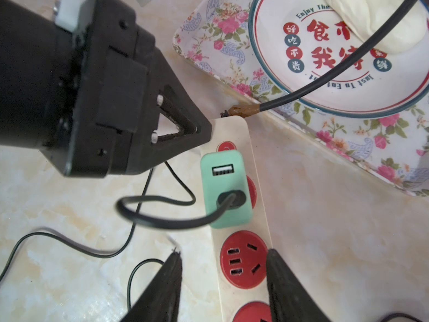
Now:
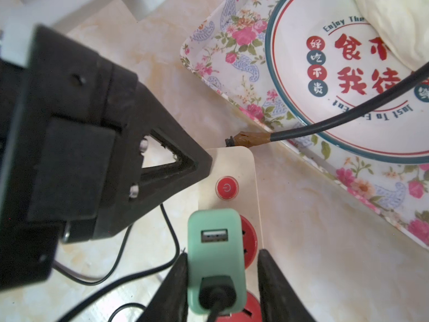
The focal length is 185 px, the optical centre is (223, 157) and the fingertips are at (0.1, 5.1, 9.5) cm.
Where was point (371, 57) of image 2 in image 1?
[337, 38]
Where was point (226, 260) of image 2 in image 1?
[235, 183]
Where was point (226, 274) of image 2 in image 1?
[236, 189]
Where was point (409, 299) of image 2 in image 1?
[382, 228]
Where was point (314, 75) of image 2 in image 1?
[292, 55]
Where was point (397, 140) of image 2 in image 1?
[363, 101]
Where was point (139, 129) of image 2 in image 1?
[156, 84]
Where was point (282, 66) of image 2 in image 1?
[265, 48]
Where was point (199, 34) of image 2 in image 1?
[188, 24]
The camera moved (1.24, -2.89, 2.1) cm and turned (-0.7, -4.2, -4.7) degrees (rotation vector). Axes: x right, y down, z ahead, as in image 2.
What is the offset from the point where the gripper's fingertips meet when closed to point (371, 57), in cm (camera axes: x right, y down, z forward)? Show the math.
Match in image 1: (337, 38)
Lens distortion: small, but non-square pixels can throw off triangulation
Depth by eye ≈ 18.8 cm
Right of the camera ≈ 15.1 cm
Down from the camera ≈ -9.4 cm
Offset = (right, down, depth) - fingertips = (15.1, -9.4, 18.8) - (0.1, 5.1, 9.5) = (15.0, -14.5, 9.3) cm
Between the fingers? no
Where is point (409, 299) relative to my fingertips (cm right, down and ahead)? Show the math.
Match in image 1: (382, 228)
Lens distortion: small
Without the rotation = (382, 228) rotated by (0.7, 4.2, 4.7) degrees = (399, 244)
Shift in y = 244 - 299 = -55 px
Pixels from centre = 244 - 157 = 87 px
Depth = (focal length * move down - pixels from centre * move ahead) / shift = (185 * (-2.89) - 87 * 2.1) / (-55) = (-534.65 - 182.7) / (-55) = -717.35 / (-55) = 13.0 cm
Right of the camera ≈ 13.1 cm
Down from the camera ≈ 9.3 cm
Offset = (right, down, depth) - fingertips = (13.1, 9.3, 13.0) - (0.1, 5.1, 9.5) = (13.0, 4.2, 3.5) cm
Between the fingers? no
